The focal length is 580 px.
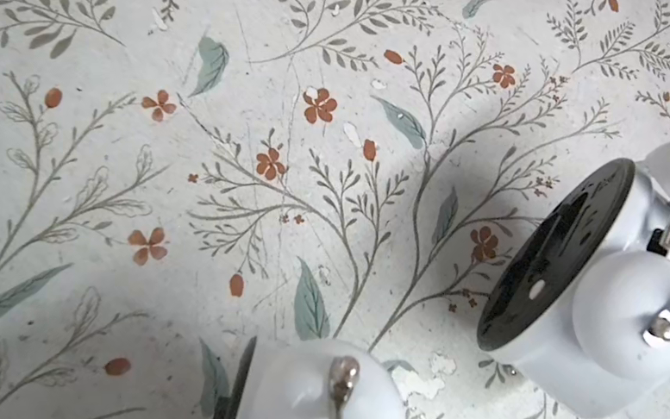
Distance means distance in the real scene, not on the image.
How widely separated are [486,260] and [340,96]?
97 mm

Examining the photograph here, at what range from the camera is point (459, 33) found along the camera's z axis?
29.2 cm

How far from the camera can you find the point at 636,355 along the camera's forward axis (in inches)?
6.30

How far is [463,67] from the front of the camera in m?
0.287

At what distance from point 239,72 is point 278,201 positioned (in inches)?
2.20

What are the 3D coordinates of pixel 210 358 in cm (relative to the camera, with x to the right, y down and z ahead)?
(-4.5, 5.1, 21.6)

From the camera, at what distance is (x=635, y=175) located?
0.187 metres

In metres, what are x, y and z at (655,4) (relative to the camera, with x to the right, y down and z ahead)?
(0.198, -0.119, 0.345)

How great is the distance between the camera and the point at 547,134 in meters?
0.291

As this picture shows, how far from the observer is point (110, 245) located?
0.712ft

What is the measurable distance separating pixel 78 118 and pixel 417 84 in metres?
0.147

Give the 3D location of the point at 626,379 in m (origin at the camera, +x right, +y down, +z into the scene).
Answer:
(0.088, 0.048, 0.170)

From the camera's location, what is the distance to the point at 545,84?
0.300 metres

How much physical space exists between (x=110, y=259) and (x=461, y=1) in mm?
207

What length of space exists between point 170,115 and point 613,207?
0.555ft

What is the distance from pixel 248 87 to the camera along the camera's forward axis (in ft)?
0.820

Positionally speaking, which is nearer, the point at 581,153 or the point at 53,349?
the point at 53,349

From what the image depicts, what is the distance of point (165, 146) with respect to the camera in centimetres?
23.3

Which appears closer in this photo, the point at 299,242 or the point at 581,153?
the point at 299,242

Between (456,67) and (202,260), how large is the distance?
153 mm

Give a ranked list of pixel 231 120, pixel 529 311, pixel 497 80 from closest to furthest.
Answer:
1. pixel 529 311
2. pixel 231 120
3. pixel 497 80

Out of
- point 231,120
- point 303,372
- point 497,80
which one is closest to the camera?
point 303,372

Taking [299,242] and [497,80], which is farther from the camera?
[497,80]
